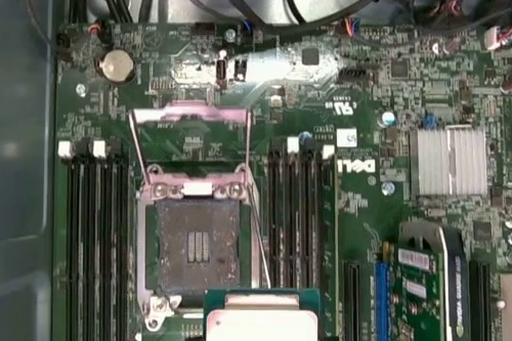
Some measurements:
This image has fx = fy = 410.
What's the range from the camera to the motherboard (mm)? Just the number.
261
The finned silver heatsink @ (450,156) is how far from the camera (mm)? Just the number.
250
Any idea how wide the finned silver heatsink @ (450,156) is (mm)? Just the number.
46
